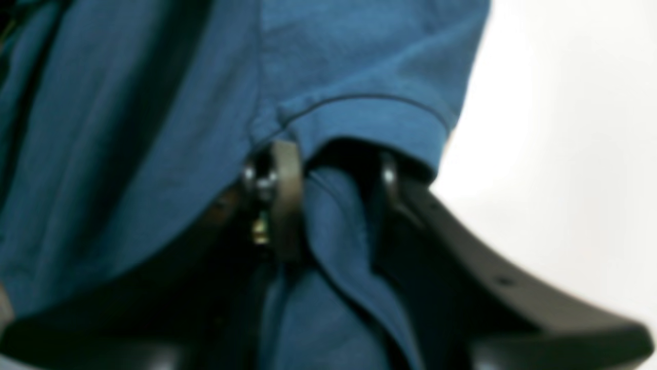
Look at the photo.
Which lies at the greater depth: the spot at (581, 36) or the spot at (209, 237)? My answer is the spot at (581, 36).
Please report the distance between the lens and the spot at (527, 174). Close to 11.3 cm.
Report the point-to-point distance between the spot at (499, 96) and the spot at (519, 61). Roughly 1.8 cm.
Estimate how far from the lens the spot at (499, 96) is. Close to 12.0 cm.
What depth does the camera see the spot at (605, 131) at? It's roughly 11.0 cm from the lens.
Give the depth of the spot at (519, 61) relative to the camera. Somewhere near 12.0 cm.
